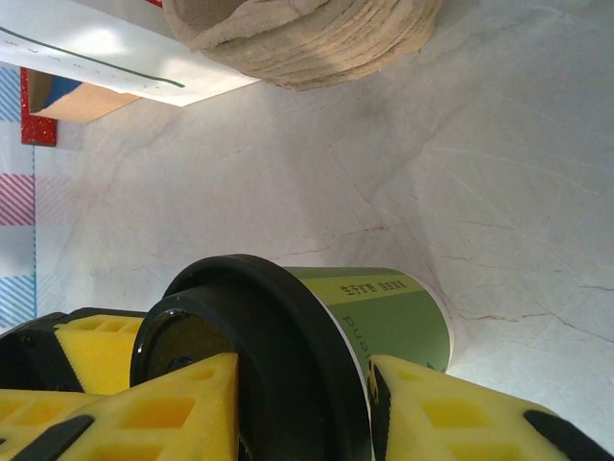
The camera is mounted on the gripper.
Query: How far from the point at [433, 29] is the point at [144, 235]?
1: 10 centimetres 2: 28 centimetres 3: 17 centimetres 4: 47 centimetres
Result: 2
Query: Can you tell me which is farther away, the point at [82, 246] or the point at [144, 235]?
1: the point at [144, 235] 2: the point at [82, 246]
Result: 2
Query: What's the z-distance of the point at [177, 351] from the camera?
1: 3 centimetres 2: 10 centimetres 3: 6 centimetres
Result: 2
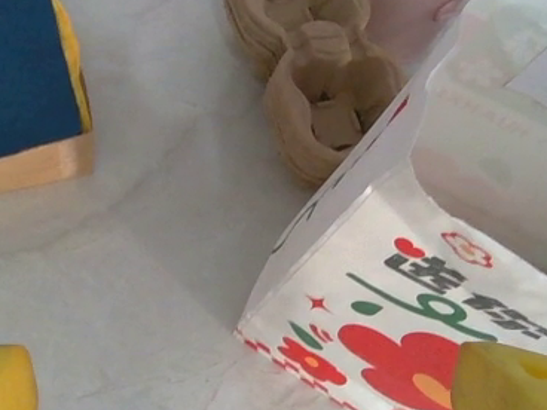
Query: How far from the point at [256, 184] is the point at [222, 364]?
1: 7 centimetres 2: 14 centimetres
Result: 2
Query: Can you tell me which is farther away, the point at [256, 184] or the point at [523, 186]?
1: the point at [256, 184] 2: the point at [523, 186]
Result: 1
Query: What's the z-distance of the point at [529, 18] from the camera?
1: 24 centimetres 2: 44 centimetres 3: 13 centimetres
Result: 1
